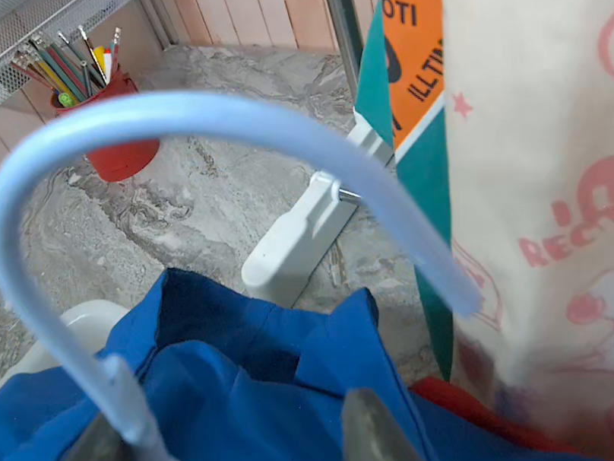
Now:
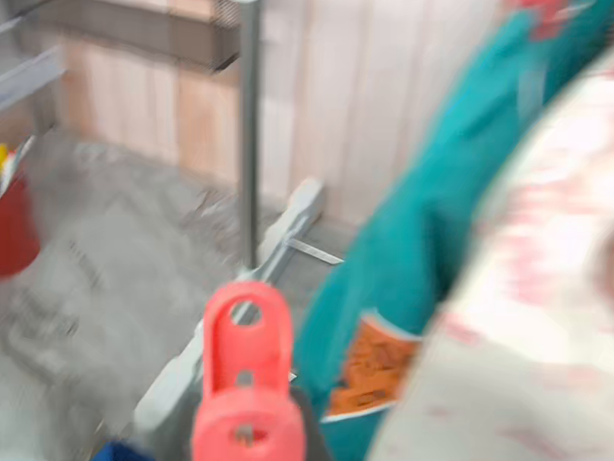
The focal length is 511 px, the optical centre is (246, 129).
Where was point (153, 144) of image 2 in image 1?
[268, 35]
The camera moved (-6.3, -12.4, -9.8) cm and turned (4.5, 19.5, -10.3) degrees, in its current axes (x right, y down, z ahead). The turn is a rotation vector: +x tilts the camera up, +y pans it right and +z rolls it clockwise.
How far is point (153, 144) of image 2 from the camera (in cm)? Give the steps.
Same point in image 1: (268, 35)
Lens distortion: small, but non-square pixels can throw off triangulation
Depth ≈ 87.9 cm
